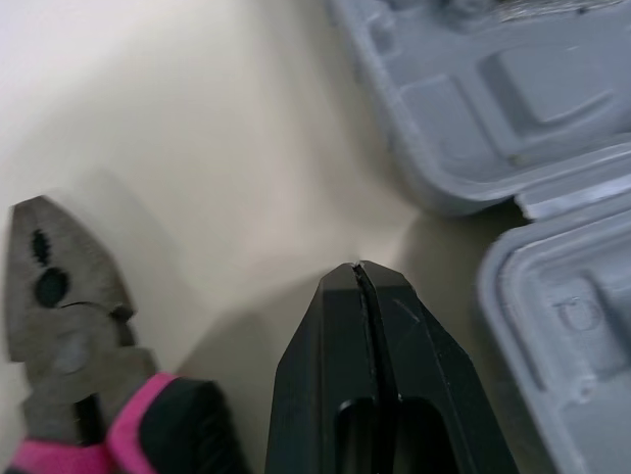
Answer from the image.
The range from the camera to point [353, 188] is 113 millimetres.
Point [533, 276] lies at roughly 88 millimetres from the camera.
Between point [194, 290] and point [96, 371], the one lying at greater depth is point [194, 290].
Point [242, 299] appears at a camera distance of 104 millimetres.
